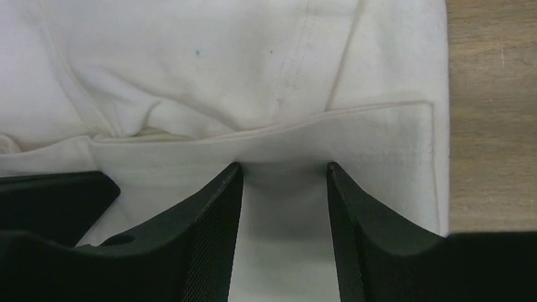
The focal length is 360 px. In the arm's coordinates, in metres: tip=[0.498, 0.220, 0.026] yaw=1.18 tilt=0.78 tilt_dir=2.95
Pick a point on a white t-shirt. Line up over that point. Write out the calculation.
White t-shirt: pixel (185, 38)
Going straight down, the gripper lands at: (283, 171)
Error right in the picture ≈ -0.040 m
Error up in the picture ≈ 0.056 m
Picture right, in the arm's axes = (cos(yaw), sin(yaw)) = (cos(1.18), sin(1.18)) = (0.381, 0.925)
Picture up, in the arm's axes = (-sin(yaw), cos(yaw)) = (-0.925, 0.381)
Move = error right × picture right + error up × picture up = -0.040 × (0.381, 0.925) + 0.056 × (-0.925, 0.381) = (-0.067, -0.016) m
New position = tip + move = (0.498, 0.220) + (-0.067, -0.016) = (0.431, 0.204) m
Length of the move = √((-0.067)² + (-0.016)²) = 0.069 m
Lined up to begin with (within 0.02 m)? 0.069 ≥ 0.02, so no
